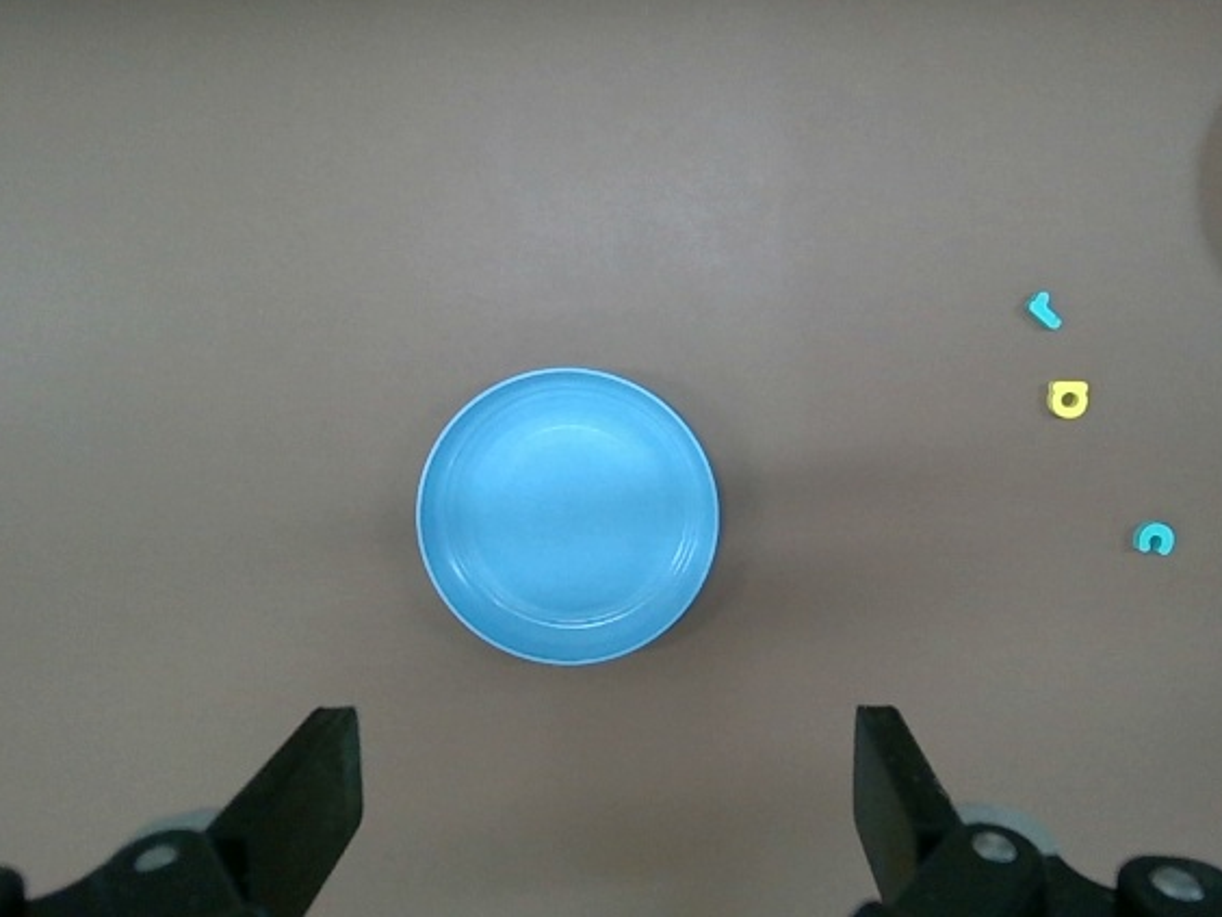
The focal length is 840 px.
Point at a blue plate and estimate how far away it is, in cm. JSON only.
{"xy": [566, 506], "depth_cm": 57.1}
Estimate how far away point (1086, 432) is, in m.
0.574
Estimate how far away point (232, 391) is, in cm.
56.5
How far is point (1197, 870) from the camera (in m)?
0.096
